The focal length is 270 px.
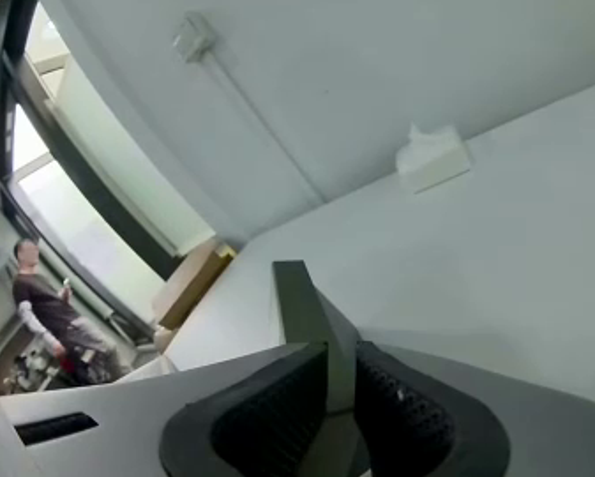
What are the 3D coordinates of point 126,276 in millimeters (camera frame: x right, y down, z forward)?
(-1752, 406, 2559)

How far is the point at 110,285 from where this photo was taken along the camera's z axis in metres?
2.64

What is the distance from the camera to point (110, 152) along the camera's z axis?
4.394ft

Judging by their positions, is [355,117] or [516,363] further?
[355,117]

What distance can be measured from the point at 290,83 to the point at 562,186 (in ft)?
1.72

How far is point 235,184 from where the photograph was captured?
0.74 metres

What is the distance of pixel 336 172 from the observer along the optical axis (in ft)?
2.02

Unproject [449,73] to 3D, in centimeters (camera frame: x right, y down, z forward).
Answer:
(27.9, -31.0, 39.3)

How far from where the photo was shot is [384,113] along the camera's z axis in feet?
1.61

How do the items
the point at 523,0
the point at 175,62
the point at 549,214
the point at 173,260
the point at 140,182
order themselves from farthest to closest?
the point at 173,260, the point at 140,182, the point at 175,62, the point at 523,0, the point at 549,214

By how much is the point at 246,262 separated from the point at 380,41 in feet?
1.95

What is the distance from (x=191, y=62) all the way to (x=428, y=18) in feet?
1.75

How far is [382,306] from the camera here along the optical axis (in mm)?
276

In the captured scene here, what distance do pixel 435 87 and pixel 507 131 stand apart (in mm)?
169

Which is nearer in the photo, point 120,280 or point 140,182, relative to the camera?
point 140,182

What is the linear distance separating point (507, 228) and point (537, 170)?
102 mm

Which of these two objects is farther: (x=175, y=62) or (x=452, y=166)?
(x=175, y=62)

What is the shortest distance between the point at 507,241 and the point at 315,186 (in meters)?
0.50

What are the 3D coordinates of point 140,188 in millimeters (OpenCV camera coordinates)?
(-898, -269, 1420)

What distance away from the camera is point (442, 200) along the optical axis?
1.073 feet

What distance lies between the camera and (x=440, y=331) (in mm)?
206

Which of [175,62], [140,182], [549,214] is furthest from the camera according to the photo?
[140,182]

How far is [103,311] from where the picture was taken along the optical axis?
2.97m
